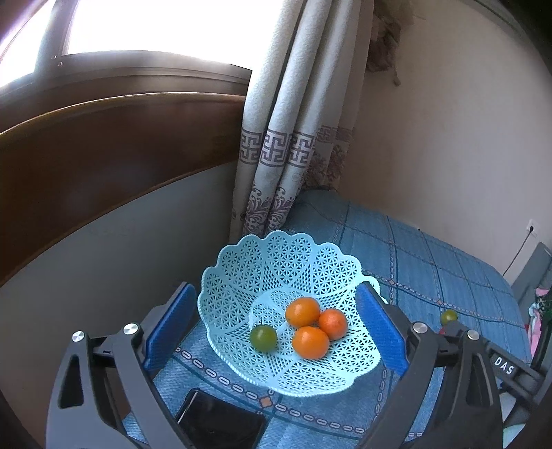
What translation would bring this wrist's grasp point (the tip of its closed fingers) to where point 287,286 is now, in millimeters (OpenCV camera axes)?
(18, 48, 157)

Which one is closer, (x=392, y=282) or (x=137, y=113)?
(x=137, y=113)

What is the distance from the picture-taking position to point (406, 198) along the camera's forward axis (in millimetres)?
1038

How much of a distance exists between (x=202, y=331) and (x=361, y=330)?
18.5 centimetres

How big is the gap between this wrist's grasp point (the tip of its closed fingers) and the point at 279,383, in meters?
0.108

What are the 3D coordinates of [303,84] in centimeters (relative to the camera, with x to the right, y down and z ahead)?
(3.8, -18.2, 22.7)

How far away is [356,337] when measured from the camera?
21.3 centimetres

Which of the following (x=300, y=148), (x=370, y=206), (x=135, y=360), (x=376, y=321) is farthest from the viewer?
(x=370, y=206)

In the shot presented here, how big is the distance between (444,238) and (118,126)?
148.5cm

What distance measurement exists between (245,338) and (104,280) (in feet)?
0.583

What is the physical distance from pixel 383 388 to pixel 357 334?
0.274 ft

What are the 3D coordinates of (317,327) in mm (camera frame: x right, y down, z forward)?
(47, 110, 210)

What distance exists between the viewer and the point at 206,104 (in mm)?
236

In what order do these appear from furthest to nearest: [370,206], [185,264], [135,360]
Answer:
[370,206]
[185,264]
[135,360]

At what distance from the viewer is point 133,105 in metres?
0.149

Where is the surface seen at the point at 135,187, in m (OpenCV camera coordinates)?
(-0.153, -0.043, 0.194)

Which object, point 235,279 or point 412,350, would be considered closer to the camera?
point 412,350

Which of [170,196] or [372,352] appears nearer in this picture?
[372,352]

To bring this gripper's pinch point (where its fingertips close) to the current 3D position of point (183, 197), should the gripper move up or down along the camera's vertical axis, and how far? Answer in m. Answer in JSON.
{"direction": "up", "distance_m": 0.075}

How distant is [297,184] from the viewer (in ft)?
1.011

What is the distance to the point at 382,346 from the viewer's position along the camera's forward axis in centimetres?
7.2

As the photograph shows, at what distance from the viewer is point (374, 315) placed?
85 millimetres

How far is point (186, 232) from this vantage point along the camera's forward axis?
0.303 meters

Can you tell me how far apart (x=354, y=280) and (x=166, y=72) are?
0.417 meters

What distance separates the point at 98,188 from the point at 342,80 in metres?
0.595

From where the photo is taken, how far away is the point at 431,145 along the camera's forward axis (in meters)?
0.852

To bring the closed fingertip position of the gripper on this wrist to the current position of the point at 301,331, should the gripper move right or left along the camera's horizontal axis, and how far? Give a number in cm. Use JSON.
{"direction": "right", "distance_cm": 2.8}
